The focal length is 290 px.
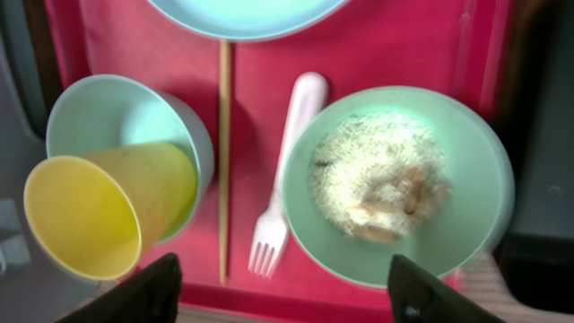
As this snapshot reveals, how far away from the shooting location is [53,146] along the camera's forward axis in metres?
0.204

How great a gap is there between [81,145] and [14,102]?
5.8 cm

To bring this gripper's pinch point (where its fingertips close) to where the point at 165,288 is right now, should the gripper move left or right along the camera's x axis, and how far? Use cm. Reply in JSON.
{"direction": "left", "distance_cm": 3.4}

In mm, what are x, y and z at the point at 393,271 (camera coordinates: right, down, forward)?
(34, 34, 90)

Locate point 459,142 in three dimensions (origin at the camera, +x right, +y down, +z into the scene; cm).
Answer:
(9.9, -1.0, 16.3)

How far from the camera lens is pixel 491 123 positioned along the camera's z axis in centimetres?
17.3

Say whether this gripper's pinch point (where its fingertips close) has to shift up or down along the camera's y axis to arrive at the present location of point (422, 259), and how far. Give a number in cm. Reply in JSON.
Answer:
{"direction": "down", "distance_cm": 2.8}

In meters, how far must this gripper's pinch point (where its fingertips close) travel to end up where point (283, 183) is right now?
0.081

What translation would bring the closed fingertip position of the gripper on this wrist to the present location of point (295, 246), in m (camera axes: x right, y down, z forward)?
(0.009, 0.034, 0.140)

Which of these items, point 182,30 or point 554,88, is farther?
point 182,30

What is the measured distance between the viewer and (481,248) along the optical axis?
158 millimetres

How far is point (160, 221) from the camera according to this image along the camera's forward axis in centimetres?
16.9

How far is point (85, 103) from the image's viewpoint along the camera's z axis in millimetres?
198

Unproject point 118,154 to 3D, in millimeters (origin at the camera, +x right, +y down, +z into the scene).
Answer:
(-97, -4, 170)

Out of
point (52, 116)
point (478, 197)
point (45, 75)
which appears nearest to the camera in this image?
point (478, 197)

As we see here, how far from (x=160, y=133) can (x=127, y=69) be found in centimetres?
5.5

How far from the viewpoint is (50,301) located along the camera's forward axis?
25.2 cm

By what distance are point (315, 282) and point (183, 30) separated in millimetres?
220

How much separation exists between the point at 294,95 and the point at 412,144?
0.082 metres

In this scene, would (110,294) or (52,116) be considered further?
(52,116)

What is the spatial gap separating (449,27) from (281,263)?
207 mm

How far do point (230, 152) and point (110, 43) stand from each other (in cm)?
12.6

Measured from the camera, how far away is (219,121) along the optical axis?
0.726ft

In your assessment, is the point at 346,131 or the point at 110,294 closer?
the point at 110,294

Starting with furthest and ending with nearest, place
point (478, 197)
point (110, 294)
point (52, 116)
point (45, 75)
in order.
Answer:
1. point (45, 75)
2. point (52, 116)
3. point (478, 197)
4. point (110, 294)

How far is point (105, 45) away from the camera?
225 millimetres

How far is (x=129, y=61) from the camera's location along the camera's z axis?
224 millimetres
